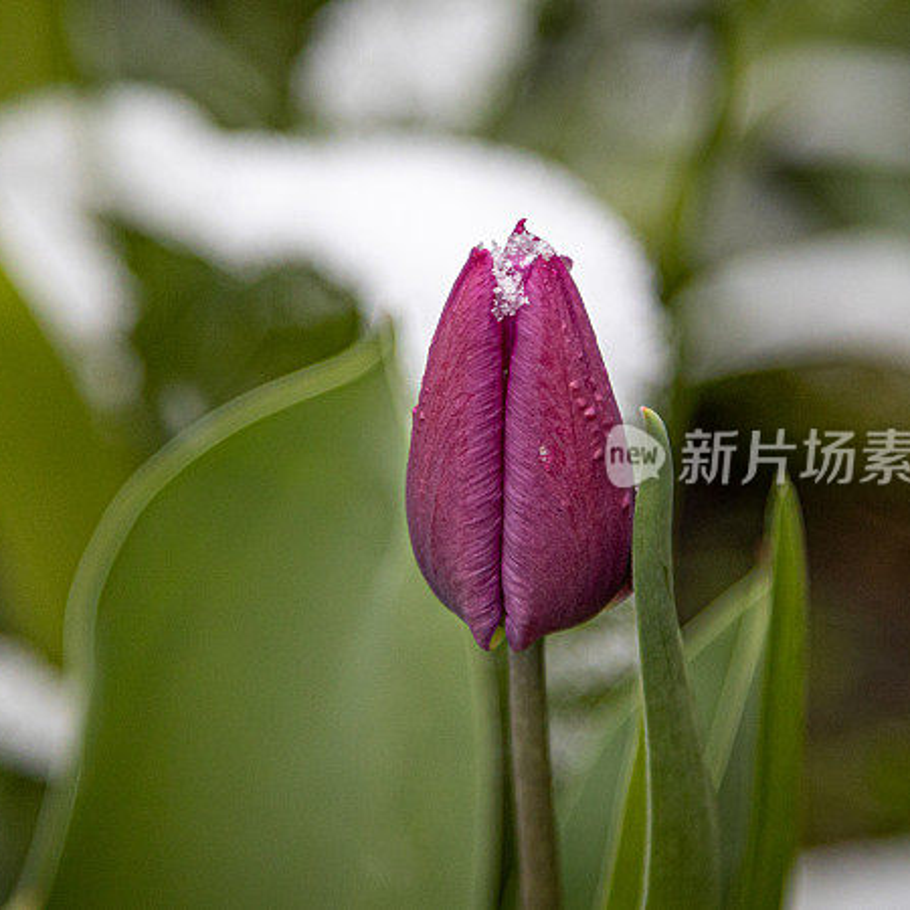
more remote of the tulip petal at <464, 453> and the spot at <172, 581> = The spot at <172, 581>
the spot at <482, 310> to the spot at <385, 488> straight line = 7.9 cm
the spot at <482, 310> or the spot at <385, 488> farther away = The spot at <385, 488>
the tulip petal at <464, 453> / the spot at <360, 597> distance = 7.6 cm
